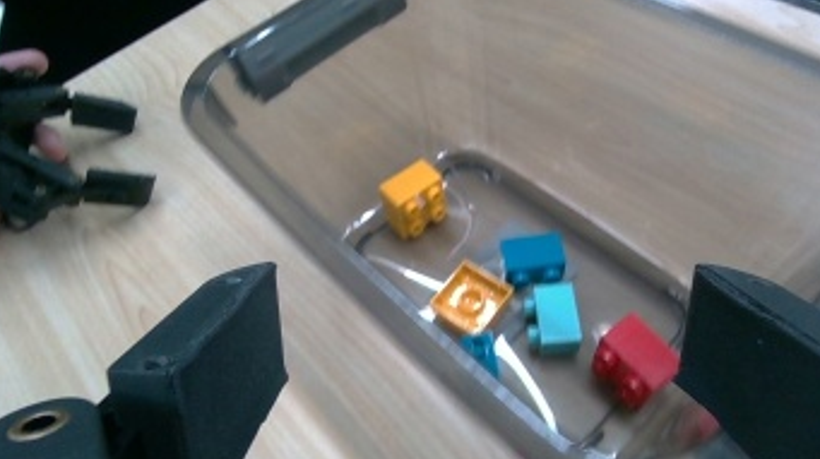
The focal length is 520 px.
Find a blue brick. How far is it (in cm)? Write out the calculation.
Location: (535, 253)
Opposite edges: (505, 264), (562, 255)
Span in pixels = sqrt((562 - 505)**2 + (264 - 255)**2) = 58 px
True span ~ 3.0 cm
Depth = focal length * true span / span in pixels = 520 * 3.0 / 58 = 26.9 cm
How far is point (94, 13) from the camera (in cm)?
64.5
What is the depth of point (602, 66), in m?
0.234
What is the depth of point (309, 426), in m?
0.261
